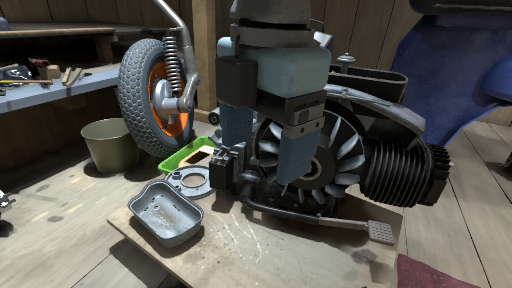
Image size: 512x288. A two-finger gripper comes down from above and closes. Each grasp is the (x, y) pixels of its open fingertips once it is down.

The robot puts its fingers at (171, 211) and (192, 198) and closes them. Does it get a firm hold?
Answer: Yes

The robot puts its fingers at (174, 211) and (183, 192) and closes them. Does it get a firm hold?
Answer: Yes

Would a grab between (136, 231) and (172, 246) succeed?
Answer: No

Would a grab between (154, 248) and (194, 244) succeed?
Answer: Yes

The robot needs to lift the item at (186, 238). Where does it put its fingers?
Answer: [[151, 244], [197, 243]]

